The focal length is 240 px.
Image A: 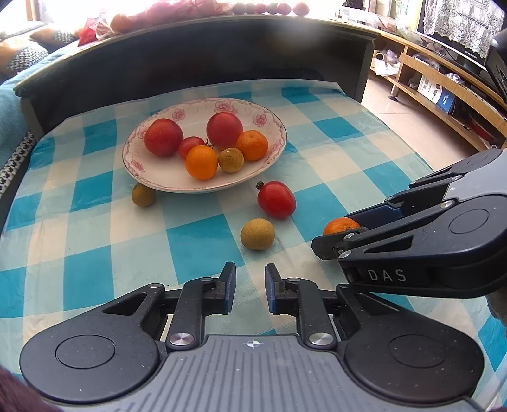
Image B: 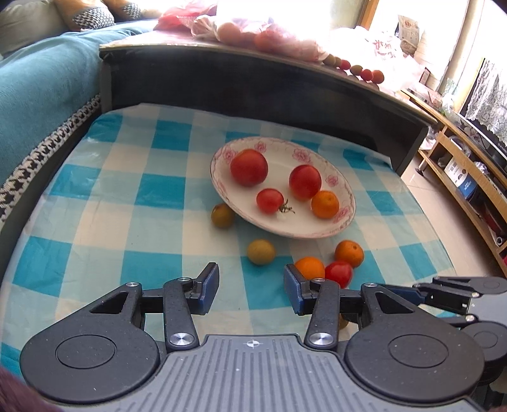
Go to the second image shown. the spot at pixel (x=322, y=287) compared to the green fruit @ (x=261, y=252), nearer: The spot at pixel (x=322, y=287)
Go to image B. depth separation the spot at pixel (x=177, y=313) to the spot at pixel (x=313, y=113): 29.1 cm
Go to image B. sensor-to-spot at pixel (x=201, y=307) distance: 9.9 cm
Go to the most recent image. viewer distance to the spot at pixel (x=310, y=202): 29.9 cm
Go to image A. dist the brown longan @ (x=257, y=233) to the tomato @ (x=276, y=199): 3.7 cm
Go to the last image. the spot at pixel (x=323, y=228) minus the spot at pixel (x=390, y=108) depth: -10.2 cm
